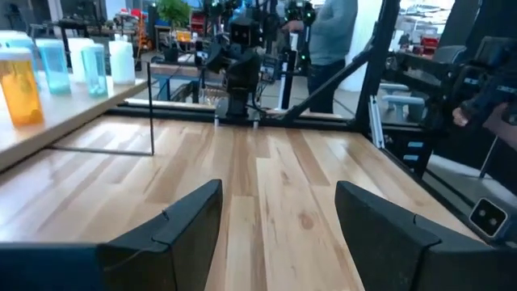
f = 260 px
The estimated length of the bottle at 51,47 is 6.3 cm.
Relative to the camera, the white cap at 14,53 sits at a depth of 20.6 cm.
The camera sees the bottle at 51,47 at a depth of 30.6 cm.
